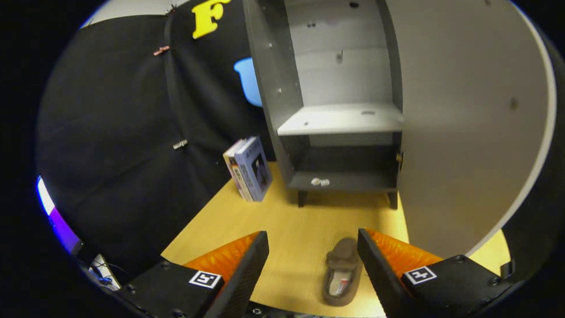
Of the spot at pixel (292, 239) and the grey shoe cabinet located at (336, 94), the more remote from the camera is the grey shoe cabinet located at (336, 94).
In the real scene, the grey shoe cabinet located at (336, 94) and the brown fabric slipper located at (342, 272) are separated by 65.0 cm, point to point.
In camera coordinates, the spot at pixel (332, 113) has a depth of 56.0 cm.
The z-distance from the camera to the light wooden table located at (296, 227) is 57.7 cm.
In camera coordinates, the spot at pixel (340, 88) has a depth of 62.4 cm.
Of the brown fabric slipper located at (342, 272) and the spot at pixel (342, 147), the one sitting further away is the spot at pixel (342, 147).
